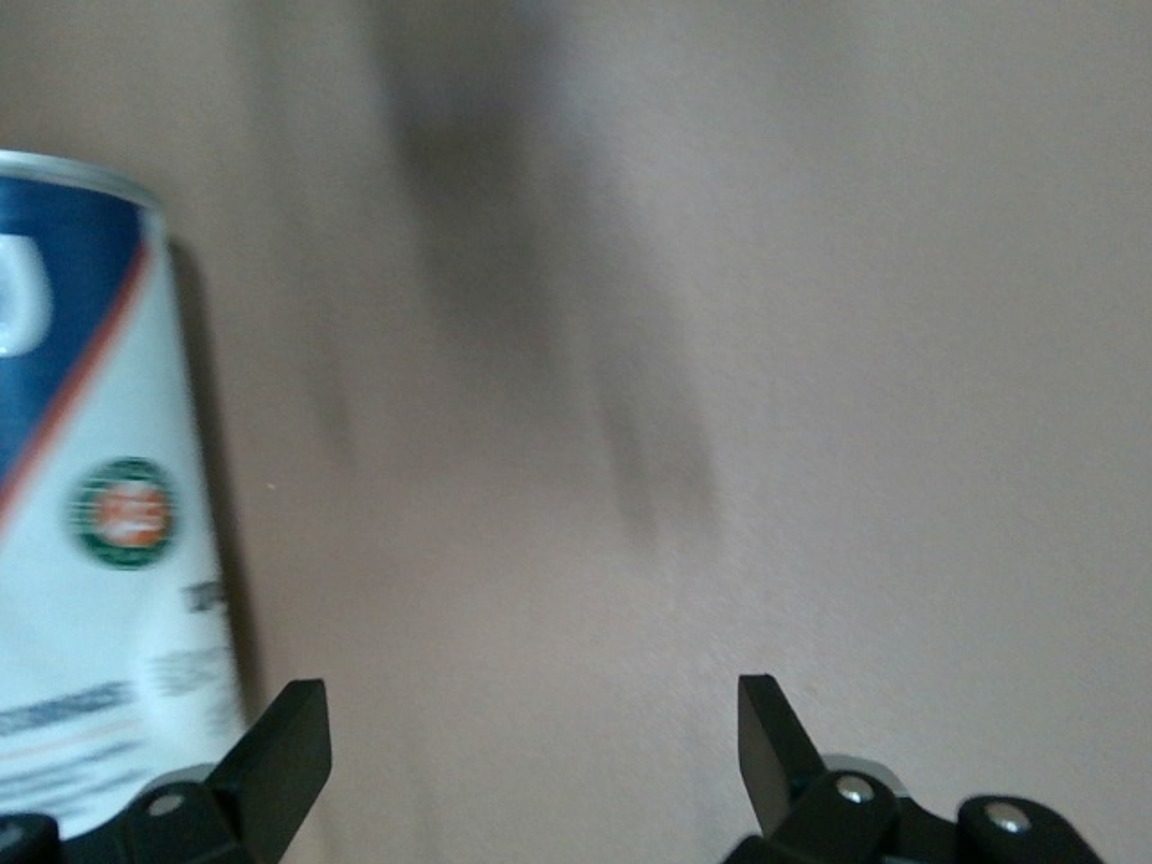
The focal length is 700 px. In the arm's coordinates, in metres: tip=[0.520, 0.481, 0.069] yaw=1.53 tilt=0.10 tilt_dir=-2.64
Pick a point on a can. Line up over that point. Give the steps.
Can: at (90, 504)
Spot straight below the gripper: (557, 608)
Gap right in the image ~ -0.121 m
Gap up in the image ~ 0.041 m
Image right, in the arm's axes = (cos(yaw), sin(yaw)) = (cos(1.53), sin(1.53)) = (0.041, 0.999)
Image up, in the arm's axes = (-sin(yaw), cos(yaw)) = (-0.999, 0.041)
Move = gap right * image right + gap up * image up = -0.121 * (0.041, 0.999) + 0.041 * (-0.999, 0.041) = (-0.046, -0.119) m
Target = tip + move = (0.520, 0.481) + (-0.046, -0.119) = (0.474, 0.362) m
Distance to move = sqrt((-0.046)**2 + (-0.119)**2) = 0.128 m
Lined up already (within 0.02 m)? 0.128 >= 0.02, so no
